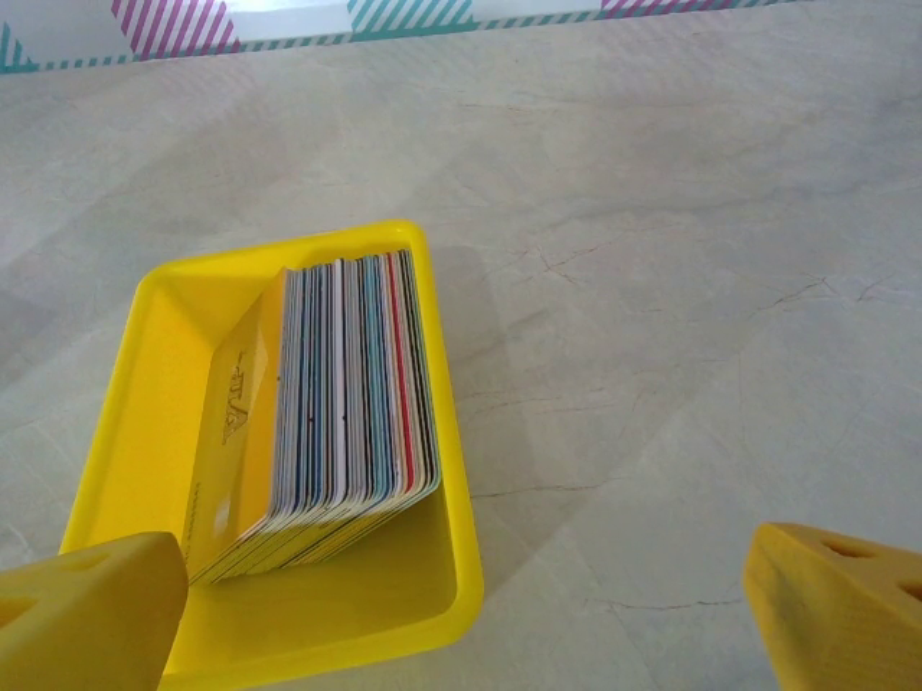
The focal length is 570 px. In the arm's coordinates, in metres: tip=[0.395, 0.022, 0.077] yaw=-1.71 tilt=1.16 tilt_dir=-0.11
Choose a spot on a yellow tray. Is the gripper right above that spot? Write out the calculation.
Yellow tray: at (461, 504)
Where the gripper would land: (471, 607)
Gap right in the picture ≈ -0.002 m
Gap up in the picture ≈ 0.021 m
Picture right, in the arm's axes = (cos(yaw), sin(yaw)) = (cos(-1.71), sin(-1.71)) = (-0.139, -0.990)
Picture up, in the arm's axes = (-sin(yaw), cos(yaw)) = (0.990, -0.139)
Move = gap right · picture right + gap up · picture up = -0.002 · (-0.139, -0.990) + 0.021 · (0.990, -0.139) = (0.021, -0.001) m
Goal = tip + move = (0.395, 0.022) + (0.021, -0.001) = (0.416, 0.021) m
Length of the move = √(0.021² + (-0.001)²) = 0.021 m
Lined up (within 0.02 m)? 0.021 ≥ 0.02, so no
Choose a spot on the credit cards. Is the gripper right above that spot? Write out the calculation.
Credit cards: at (339, 403)
Where the gripper would land: (471, 607)
Gap right in the picture ≈ -0.033 m
Gap up in the picture ≈ 0.050 m
Picture right, in the arm's axes = (cos(yaw), sin(yaw)) = (cos(-1.71), sin(-1.71)) = (-0.139, -0.990)
Picture up, in the arm's axes = (-sin(yaw), cos(yaw)) = (0.990, -0.139)
Move = gap right · picture right + gap up · picture up = -0.033 · (-0.139, -0.990) + 0.050 · (0.990, -0.139) = (0.054, 0.026) m
Goal = tip + move = (0.395, 0.022) + (0.054, 0.026) = (0.449, 0.048) m
Length of the move = √(0.054² + 0.026²) = 0.060 m
Lined up (within 0.02 m)? 0.060 ≥ 0.02, so no
